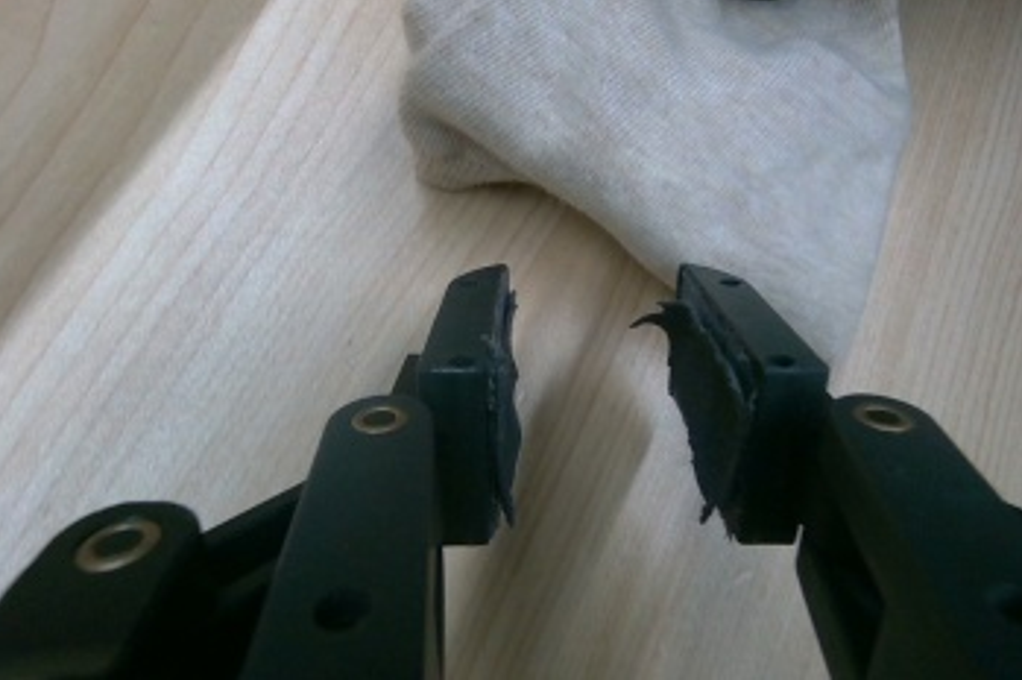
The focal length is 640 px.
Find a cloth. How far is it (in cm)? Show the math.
Pixel: (765, 80)
Edge pixels: (417, 168), (894, 168)
Apparent size = 894 − 417 = 477 px
Real size ≈ 9.5 cm
Depth = focal length × real size ÷ apparent size = 640 × 9.5 ÷ 477 = 12.7 cm
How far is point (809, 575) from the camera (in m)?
0.071
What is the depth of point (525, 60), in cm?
10.6
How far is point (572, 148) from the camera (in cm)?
10.7
